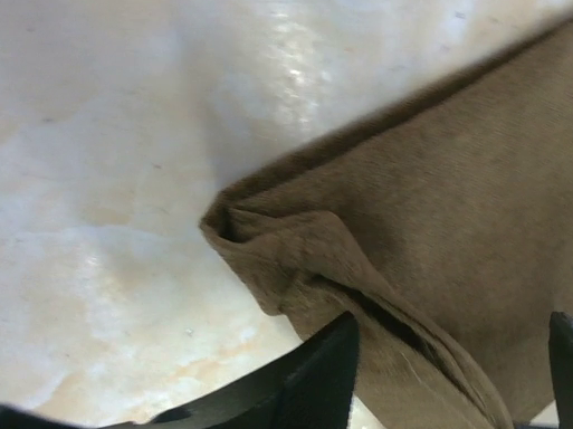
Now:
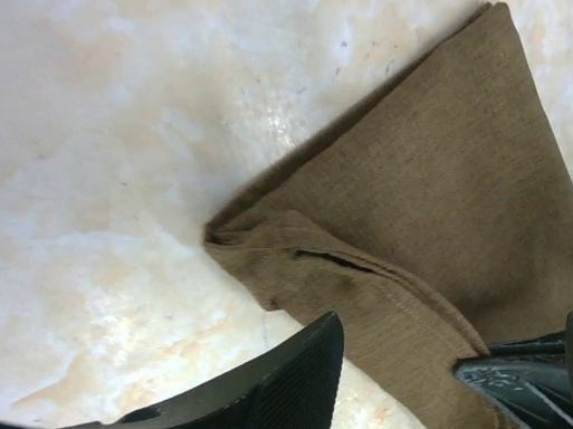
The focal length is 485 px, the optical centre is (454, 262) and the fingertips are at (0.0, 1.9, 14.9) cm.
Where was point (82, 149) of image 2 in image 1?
[106, 114]
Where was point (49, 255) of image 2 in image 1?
[45, 251]
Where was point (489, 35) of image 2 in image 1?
out of view
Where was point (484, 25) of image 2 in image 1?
out of view
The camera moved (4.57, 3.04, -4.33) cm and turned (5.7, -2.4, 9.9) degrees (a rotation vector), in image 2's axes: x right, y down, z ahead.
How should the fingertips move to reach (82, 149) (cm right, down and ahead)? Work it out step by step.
Match in image 1: (106, 114)
Lens distortion: small
With the camera's turn undone = (106, 114) rotated by (-5.7, 2.4, -9.9) degrees = (127, 225)
Parallax in y = 225 - 149 = 76 px
Pixels from centre = 225 - 262 = -37 px
Depth = (focal length * move down - pixels from centre * move ahead) / parallax = (485 * 3.04 - (-37) * (-4.33)) / 76 = (1474.4 - 160.21) / 76 = 1314.19 / 76 = 17.3 cm
Right of the camera: about -13.5 cm
Down from the camera: about -4.1 cm
From the fingertips = (right, down, depth) - fingertips = (-13.5, -4.1, 17.3) - (0.0, 1.9, 14.9) = (-13.5, -6.0, 2.4) cm
Between the fingers? no
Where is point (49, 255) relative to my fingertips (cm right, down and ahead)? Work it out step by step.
Match in image 1: (45, 251)
Lens distortion: small
With the camera's turn undone = (45, 251) rotated by (-5.7, 2.4, -9.9) degrees = (83, 366)
Parallax in y = 366 - 255 = 111 px
Pixels from centre = 366 - 262 = 104 px
Depth = (focal length * move down - pixels from centre * move ahead) / parallax = (485 * 3.04 - 104 * (-4.33)) / 111 = (1474.4 - (-450.32)) / 111 = 1924.72 / 111 = 17.3 cm
Right of the camera: about -14.7 cm
Down from the camera: about -0.3 cm
From the fingertips = (right, down, depth) - fingertips = (-14.7, -0.3, 17.3) - (0.0, 1.9, 14.9) = (-14.7, -2.2, 2.4) cm
Between the fingers? no
